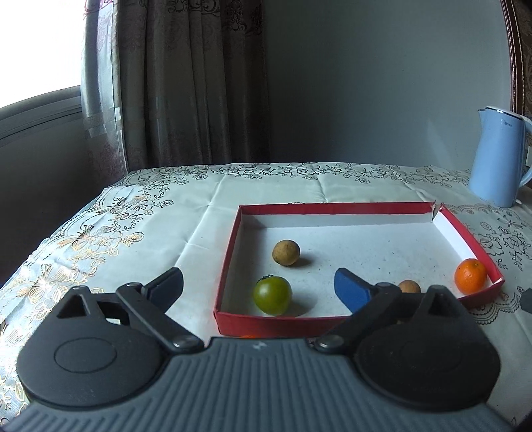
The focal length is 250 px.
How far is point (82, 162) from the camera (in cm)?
64.0
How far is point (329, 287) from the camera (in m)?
0.241
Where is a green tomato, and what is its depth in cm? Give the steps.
Position in the image: (272, 293)
Edges: (253, 295), (292, 295)
Apparent size = 292 - 253 = 39 px
True size ~ 3.4 cm
Distance = focal length * true size / apparent size = 250 * 3.4 / 39 = 21.8 cm
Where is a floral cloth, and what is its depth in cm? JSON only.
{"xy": [159, 219], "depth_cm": 37.9}
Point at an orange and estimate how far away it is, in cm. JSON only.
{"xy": [466, 284], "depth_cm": 19.1}
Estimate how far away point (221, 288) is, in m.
0.208
